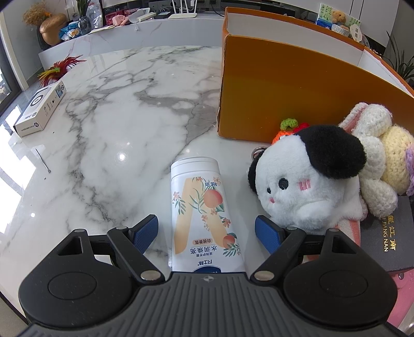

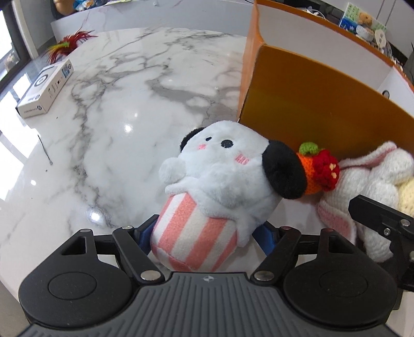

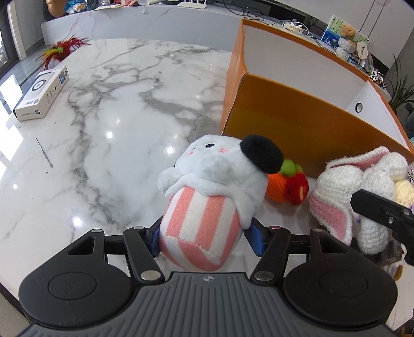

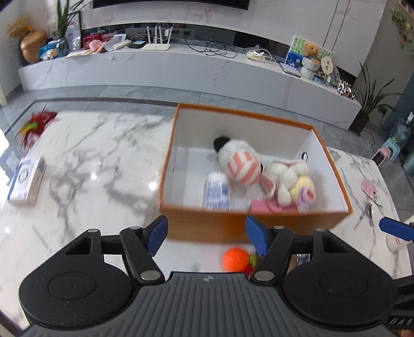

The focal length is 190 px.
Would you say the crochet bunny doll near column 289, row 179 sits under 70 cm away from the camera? Yes
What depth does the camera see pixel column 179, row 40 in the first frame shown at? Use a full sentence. Along the camera's viewing axis, pixel column 179, row 40 in the first frame shown is 114.6 cm out.
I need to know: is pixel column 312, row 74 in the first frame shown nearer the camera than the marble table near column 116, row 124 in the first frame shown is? Yes
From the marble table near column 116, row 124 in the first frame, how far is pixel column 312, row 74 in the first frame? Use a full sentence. The marble table near column 116, row 124 in the first frame and pixel column 312, row 74 in the first frame are 23.2 cm apart.
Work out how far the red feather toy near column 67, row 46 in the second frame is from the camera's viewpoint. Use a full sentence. Looking through the camera, the red feather toy near column 67, row 46 in the second frame is about 32.9 cm away.
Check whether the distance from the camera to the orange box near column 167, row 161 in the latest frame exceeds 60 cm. No
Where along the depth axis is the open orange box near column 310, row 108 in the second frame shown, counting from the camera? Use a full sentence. The distance between the lens and the open orange box near column 310, row 108 in the second frame shown is 13.0 cm.
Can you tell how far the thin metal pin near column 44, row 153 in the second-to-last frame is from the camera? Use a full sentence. Relative to the camera, the thin metal pin near column 44, row 153 in the second-to-last frame sits at a depth of 19.8 cm.
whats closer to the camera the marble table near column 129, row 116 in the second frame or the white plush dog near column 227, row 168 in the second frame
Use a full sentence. Measured from the camera, the closer of the marble table near column 129, row 116 in the second frame and the white plush dog near column 227, row 168 in the second frame is the white plush dog.
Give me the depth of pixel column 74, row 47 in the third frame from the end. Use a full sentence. The camera is separated from pixel column 74, row 47 in the third frame from the end by 34.1 cm.
